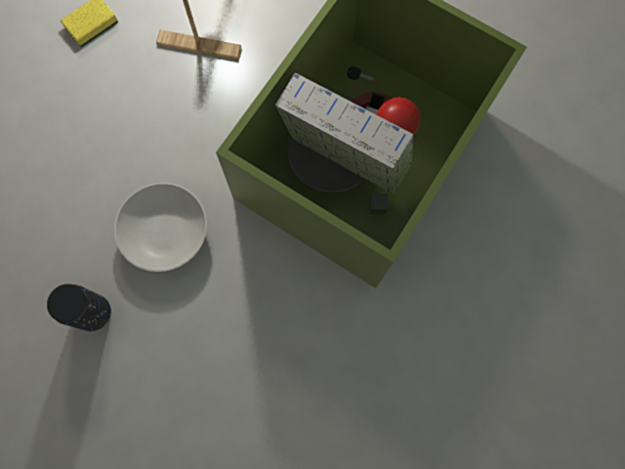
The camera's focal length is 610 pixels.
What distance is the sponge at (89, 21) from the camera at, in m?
~1.153 m.
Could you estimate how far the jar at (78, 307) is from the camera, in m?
~0.919 m.
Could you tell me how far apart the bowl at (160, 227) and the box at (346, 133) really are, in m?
~0.391 m.
